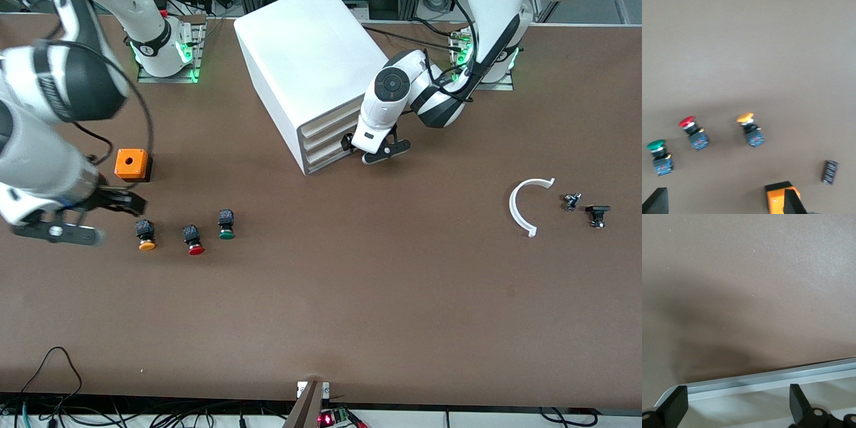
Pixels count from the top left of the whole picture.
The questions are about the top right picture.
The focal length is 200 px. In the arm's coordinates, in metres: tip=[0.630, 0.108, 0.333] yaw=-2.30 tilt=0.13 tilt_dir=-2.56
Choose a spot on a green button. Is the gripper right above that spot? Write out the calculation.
Green button: pixel (658, 157)
Going straight down, the gripper lands at: (718, 126)
Error right in the picture ≈ -0.145 m
Error up in the picture ≈ -0.066 m
Picture right, in the arm's axes = (cos(yaw), sin(yaw)) = (cos(-2.30), sin(-2.30)) = (-0.666, -0.746)
Picture up, in the arm's axes = (-sin(yaw), cos(yaw)) = (0.746, -0.666)
Move = error right × picture right + error up × picture up = -0.145 × (-0.666, -0.746) + (-0.066) × (0.746, -0.666) = (0.047, 0.152) m
Target = tip + move = (0.630, 0.108) + (0.047, 0.152) = (0.677, 0.260) m
Length of the move = √(0.047² + 0.152²) = 0.159 m
Lined up (within 0.02 m)? 0.159 ≥ 0.02, so no
